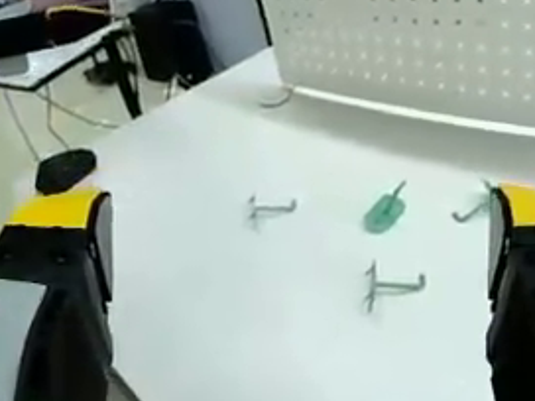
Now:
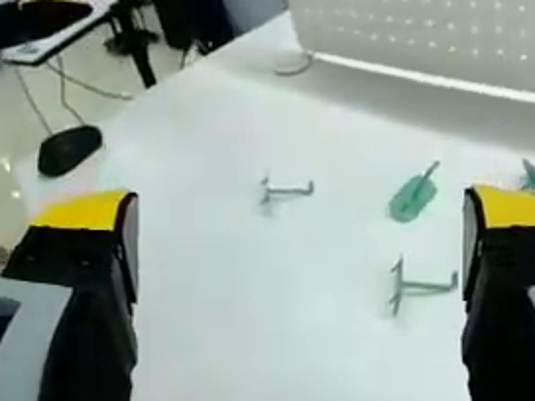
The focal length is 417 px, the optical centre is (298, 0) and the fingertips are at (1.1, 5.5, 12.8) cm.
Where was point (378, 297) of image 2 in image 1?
[353, 297]
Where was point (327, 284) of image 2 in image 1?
[308, 286]
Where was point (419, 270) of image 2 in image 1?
[391, 272]
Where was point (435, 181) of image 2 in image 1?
[403, 198]
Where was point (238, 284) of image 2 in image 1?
[229, 287]
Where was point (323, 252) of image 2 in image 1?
[304, 259]
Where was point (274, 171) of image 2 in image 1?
[260, 191]
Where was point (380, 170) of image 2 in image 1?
[355, 189]
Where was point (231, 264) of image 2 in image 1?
[221, 270]
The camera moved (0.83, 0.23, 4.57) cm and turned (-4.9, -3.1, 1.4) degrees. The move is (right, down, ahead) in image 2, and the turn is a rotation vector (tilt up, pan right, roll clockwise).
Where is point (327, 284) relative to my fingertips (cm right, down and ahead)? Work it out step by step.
In image 1: (308, 286)
Lens distortion: too large to triangulate
Depth by eye ~ 23.7 cm
Right of the camera ~ 2.0 cm
Down from the camera ~ 19.5 cm
Offset = (right, down, depth) - fingertips = (2.0, 19.5, 23.7) - (1.1, 5.5, 12.8) = (0.9, 14.0, 10.9) cm
Between the fingers? no
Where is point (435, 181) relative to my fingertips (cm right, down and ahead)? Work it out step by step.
In image 1: (403, 198)
Lens distortion: too large to triangulate
Depth by eye ~ 30.8 cm
Right of the camera ~ 11.3 cm
Down from the camera ~ 15.0 cm
Offset = (right, down, depth) - fingertips = (11.3, 15.0, 30.8) - (1.1, 5.5, 12.8) = (10.2, 9.5, 18.0) cm
Between the fingers? no
